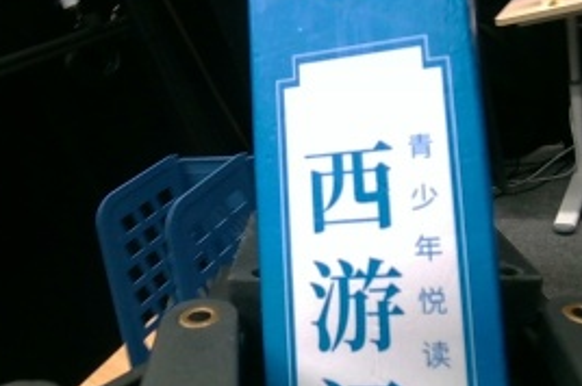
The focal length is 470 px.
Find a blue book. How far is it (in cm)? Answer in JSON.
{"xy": [383, 313], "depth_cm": 6.8}
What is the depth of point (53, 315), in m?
1.311
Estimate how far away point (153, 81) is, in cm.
154.8
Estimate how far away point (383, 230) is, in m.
0.068
